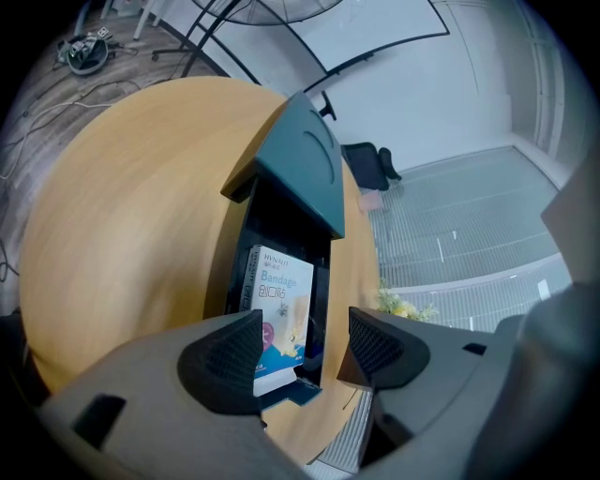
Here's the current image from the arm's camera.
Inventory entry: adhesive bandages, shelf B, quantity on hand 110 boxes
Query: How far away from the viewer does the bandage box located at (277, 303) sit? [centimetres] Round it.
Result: 14
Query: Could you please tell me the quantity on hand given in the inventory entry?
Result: The quantity on hand is 110 boxes.
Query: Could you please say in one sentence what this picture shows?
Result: A gripper is reaching towards a white and blue box that sits inside an open dark container on a round wooden table.
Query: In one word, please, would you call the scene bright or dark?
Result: Bright
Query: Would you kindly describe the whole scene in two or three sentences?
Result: The wide-angle view looks down on a round, light wood table holding an open teal and black container with a printed box inside. Two grey gripper fingers with dark ridged pads come in from the bottom of the view. Around the table are a wood-look floor with loose cables, a white wall with a board, and a dark chair.
